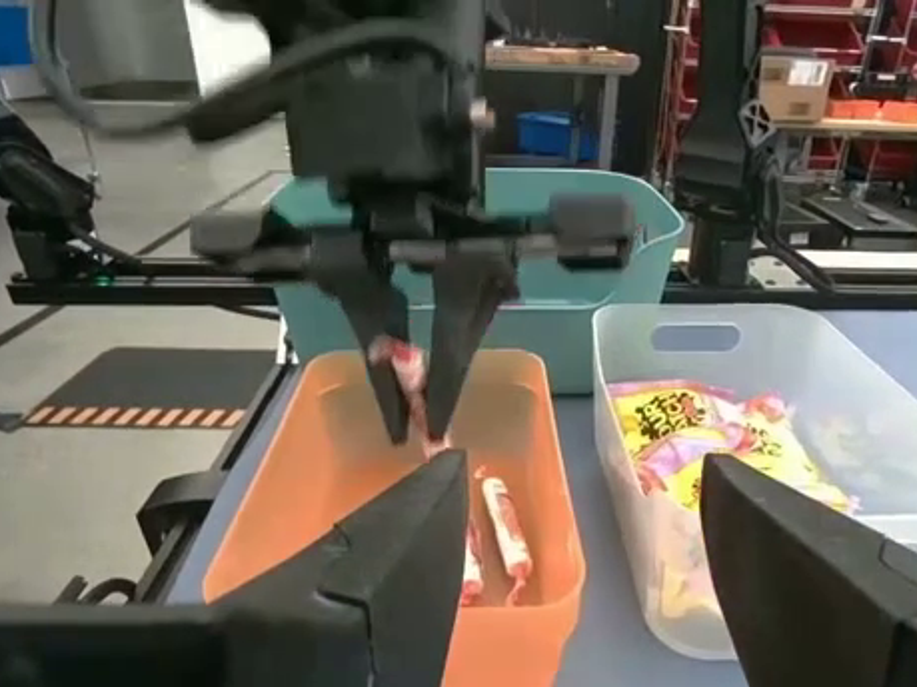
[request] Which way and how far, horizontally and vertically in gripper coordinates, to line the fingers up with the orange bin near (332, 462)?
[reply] 0.117 m to the left / 0.117 m down.
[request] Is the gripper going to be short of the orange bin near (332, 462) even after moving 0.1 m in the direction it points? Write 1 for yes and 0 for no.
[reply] 1
